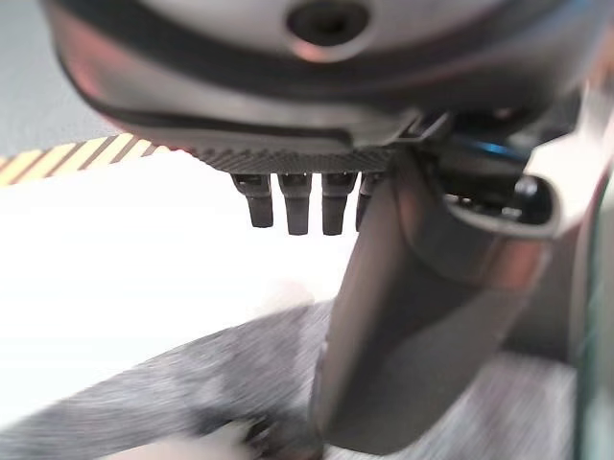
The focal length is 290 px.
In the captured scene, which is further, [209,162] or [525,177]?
[209,162]

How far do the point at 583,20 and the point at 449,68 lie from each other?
2.0 cm

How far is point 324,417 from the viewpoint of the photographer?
0.076 m

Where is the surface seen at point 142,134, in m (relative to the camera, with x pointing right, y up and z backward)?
(-0.038, 0.023, -0.061)

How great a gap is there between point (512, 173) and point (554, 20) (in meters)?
0.025

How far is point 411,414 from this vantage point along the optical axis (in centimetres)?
6.8

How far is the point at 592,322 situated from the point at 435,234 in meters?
0.189

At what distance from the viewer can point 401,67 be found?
47 mm

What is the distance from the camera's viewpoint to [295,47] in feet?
0.146

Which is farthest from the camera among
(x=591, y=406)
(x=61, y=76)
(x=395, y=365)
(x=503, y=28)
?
(x=61, y=76)

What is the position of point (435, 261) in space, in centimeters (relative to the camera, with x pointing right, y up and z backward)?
(1.9, -0.3, -4.7)

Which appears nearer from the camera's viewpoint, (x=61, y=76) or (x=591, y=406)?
(x=591, y=406)

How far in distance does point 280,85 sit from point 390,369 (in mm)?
59

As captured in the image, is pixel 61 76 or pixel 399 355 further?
pixel 61 76

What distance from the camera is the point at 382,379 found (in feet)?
0.209

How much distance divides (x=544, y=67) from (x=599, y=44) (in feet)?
0.034

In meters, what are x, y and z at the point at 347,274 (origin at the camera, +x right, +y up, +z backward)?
(0.006, -0.008, -0.069)

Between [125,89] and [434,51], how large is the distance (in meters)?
0.052

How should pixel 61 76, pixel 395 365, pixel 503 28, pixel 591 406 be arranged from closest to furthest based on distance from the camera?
pixel 503 28
pixel 395 365
pixel 591 406
pixel 61 76

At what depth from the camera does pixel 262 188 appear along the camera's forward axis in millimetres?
136

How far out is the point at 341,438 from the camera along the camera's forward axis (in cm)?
7.6

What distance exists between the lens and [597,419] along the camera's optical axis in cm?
13.9

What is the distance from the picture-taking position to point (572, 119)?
53mm
